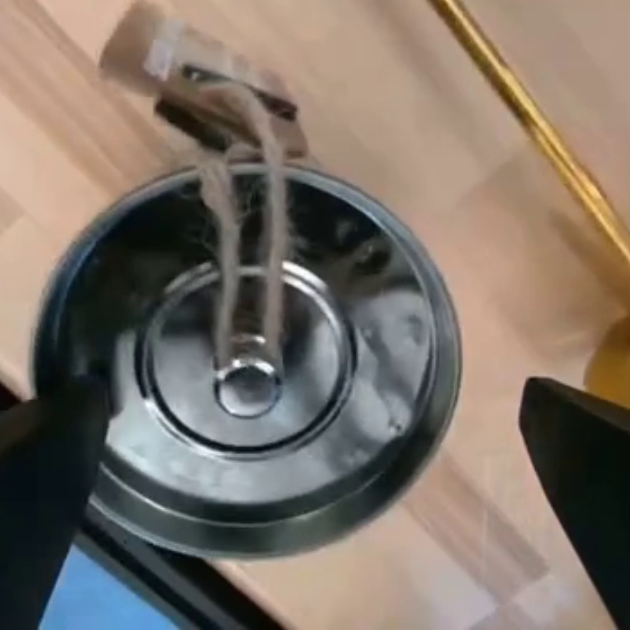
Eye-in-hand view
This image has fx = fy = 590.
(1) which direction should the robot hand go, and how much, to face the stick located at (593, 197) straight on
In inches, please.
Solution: 3.3 inches right, then 1.0 inches up
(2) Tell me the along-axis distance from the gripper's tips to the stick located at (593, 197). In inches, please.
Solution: roughly 2.8 inches
